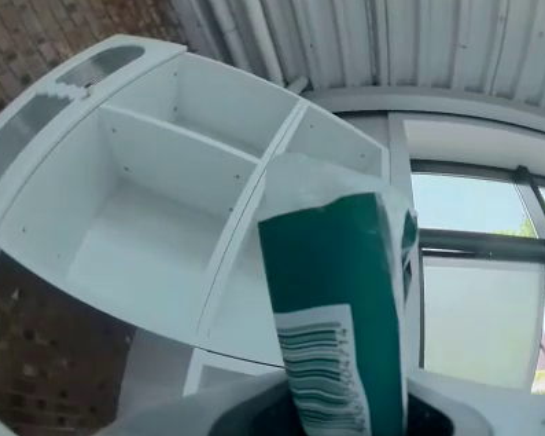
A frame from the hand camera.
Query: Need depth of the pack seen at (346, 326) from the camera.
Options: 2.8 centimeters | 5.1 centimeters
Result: 5.1 centimeters
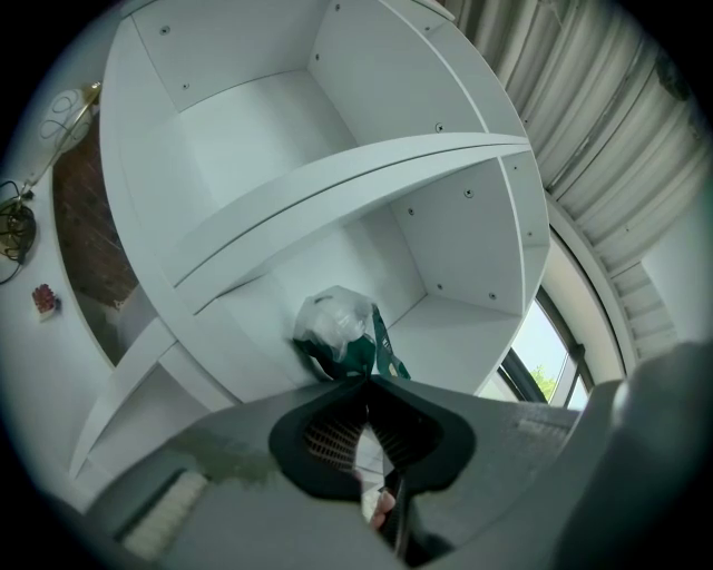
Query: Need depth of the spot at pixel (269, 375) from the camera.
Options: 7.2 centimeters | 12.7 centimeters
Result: 7.2 centimeters
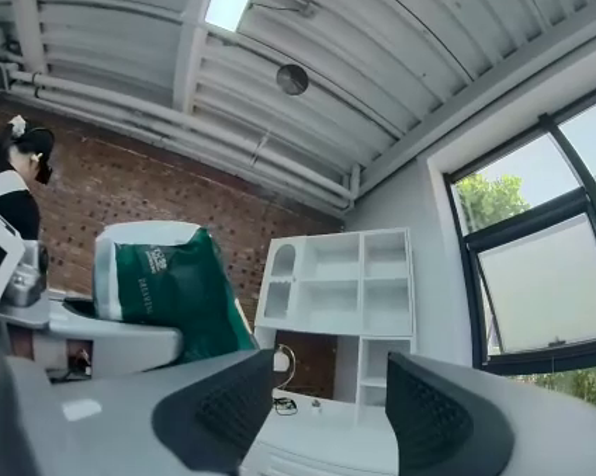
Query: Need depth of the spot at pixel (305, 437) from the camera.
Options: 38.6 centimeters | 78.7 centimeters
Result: 78.7 centimeters
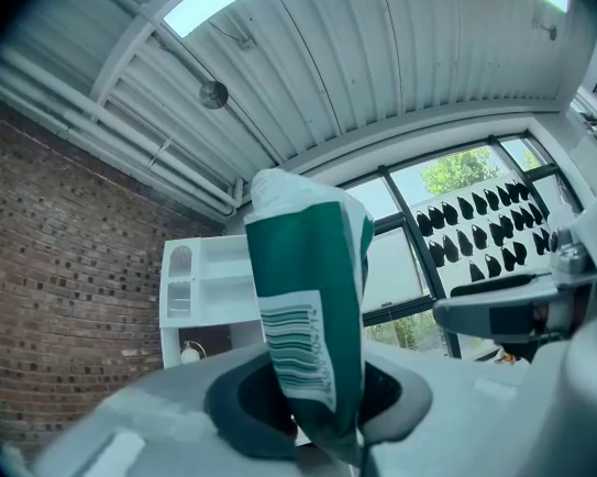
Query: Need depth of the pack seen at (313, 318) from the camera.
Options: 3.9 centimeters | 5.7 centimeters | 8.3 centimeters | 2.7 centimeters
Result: 5.7 centimeters
